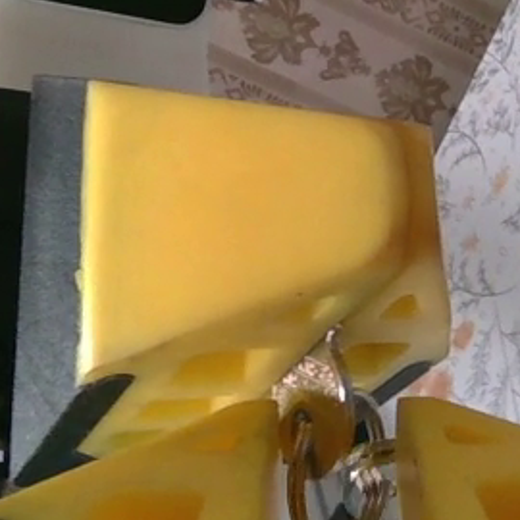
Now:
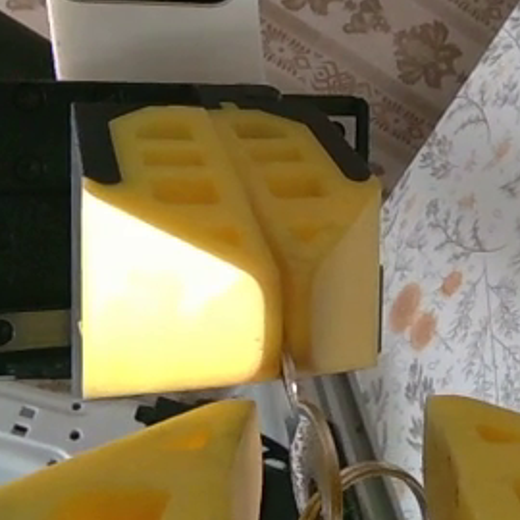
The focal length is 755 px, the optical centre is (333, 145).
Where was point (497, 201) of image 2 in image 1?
[501, 237]
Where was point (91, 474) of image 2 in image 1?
on the gripper
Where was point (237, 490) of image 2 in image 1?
on the gripper
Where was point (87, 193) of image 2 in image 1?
moved
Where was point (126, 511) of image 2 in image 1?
on the gripper
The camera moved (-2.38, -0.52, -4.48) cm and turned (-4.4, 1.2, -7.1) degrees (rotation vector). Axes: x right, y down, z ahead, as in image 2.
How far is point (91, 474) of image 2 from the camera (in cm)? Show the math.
In image 1: it moves with the camera, so can't triangulate
Estimated depth ≈ 7.2 cm
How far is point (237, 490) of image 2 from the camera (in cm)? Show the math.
In image 1: it moves with the camera, so can't triangulate
Estimated depth ≈ 7.2 cm
